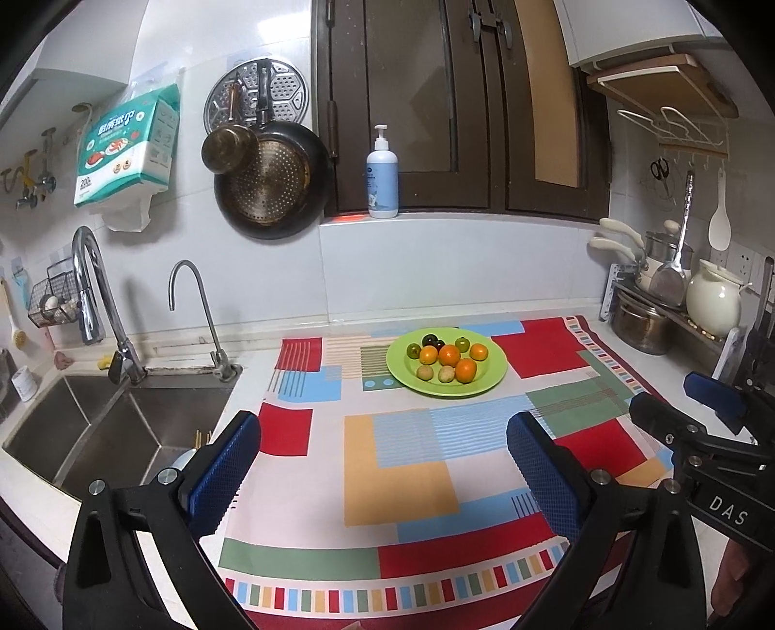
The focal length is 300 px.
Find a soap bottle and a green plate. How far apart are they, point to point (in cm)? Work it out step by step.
Soap bottle: at (380, 163), depth ~ 48.4 cm
Green plate: at (490, 370), depth ~ 49.0 cm
Gap in the image plane ~ 42.2 cm
Depth gap = 49.0 - 48.4 = 0.6 cm
Distance = sqrt(gap in the image plane**2 + depth gap**2) = sqrt(42.2**2 + 0.6**2) = 42.2 cm
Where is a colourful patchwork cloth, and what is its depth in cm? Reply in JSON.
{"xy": [383, 504], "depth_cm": 29.3}
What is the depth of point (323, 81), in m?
0.44
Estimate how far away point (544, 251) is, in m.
0.59
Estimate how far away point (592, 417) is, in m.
0.37
